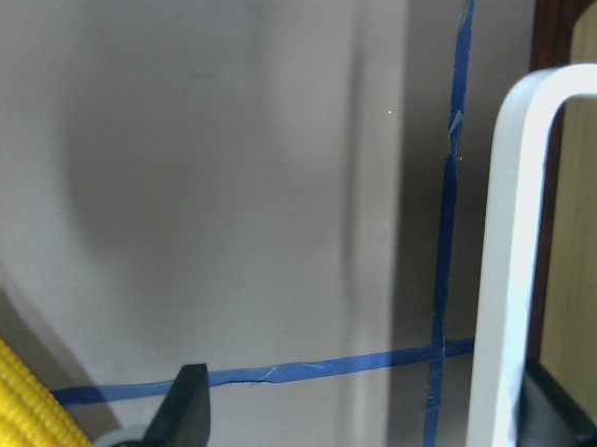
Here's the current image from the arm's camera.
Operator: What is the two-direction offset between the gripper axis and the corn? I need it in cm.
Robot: About 12.8 cm left and 3.0 cm down.
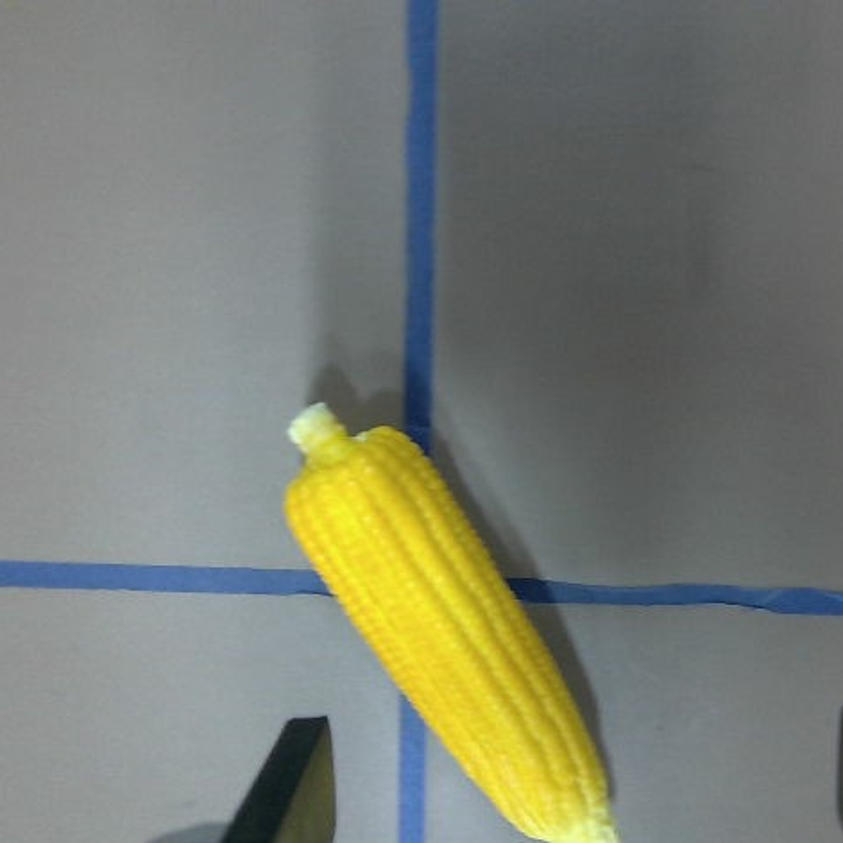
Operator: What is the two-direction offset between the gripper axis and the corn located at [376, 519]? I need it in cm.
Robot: About 5.5 cm left and 2.0 cm up.
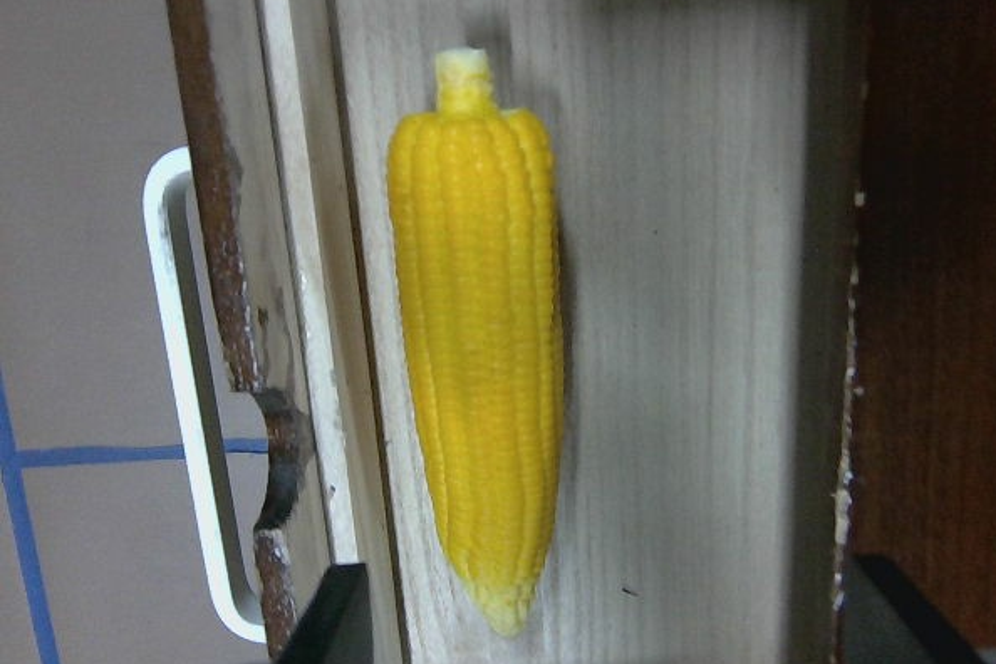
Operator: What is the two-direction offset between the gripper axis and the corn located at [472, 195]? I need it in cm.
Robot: About 3.1 cm left and 7.9 cm up.
